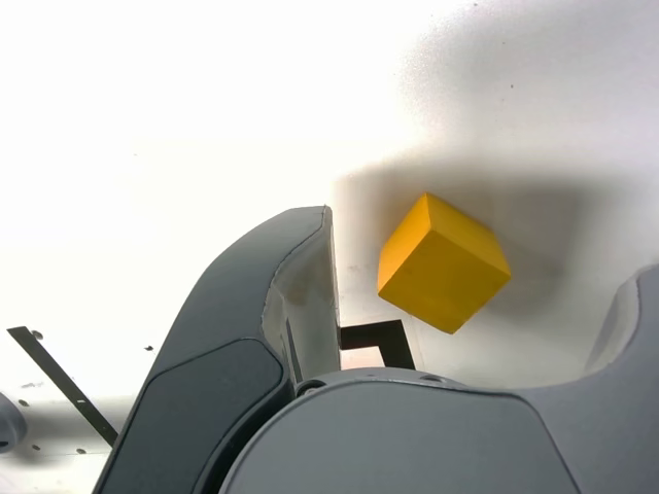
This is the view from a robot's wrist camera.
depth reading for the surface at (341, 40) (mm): 164
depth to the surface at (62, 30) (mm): 181
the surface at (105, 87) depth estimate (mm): 192
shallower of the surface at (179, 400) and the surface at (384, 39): surface at (179, 400)
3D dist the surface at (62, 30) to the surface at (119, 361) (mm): 220
